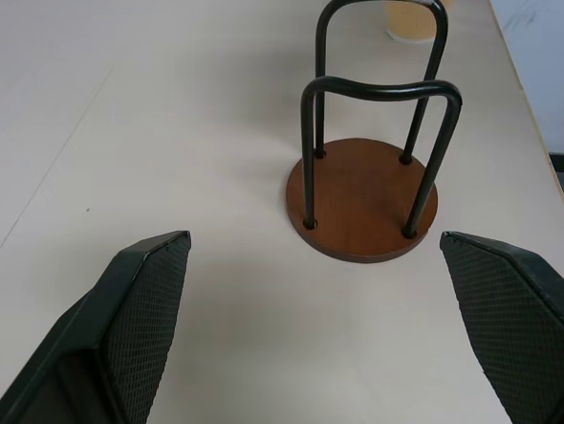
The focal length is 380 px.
1. Tell me how far into the scene pixel [334, 412] sits, measured from the camera. Measure in cm. Use a full sentence.
From where the picture was taken, pixel [334, 412] is about 19.1 cm away.
2. Range to pixel [347, 386] in cm? Use a full sentence.
Pixel [347, 386] is at a depth of 19.8 cm.
3. Is the distance from the camera to pixel [249, 188] greater than the distance to pixel [524, 18]?
No
4. Not the pixel distance, the real one: how far is pixel [504, 402] from pixel [249, 188] in cm? Use a full sentence.
The segment joining pixel [504, 402] and pixel [249, 188] has a length of 21.8 cm.
5. Can you tell how far pixel [504, 402] is from the camera in cm? Use a full sentence.
Along the camera's viewing axis, pixel [504, 402] is 7.7 cm out.
6. Pixel [371, 386]: more than 11 cm from the lens or not?
Yes
7. Guess how far pixel [312, 93] is from the lens. Measure in cm. Use a full sentence.
The z-distance from the camera to pixel [312, 93] is 16.0 cm.
8. how far between pixel [347, 386] and pixel [371, 386]
Measure in cm. Use a full sentence.
In the real scene, pixel [347, 386] and pixel [371, 386] are separated by 1.2 cm, point to point.
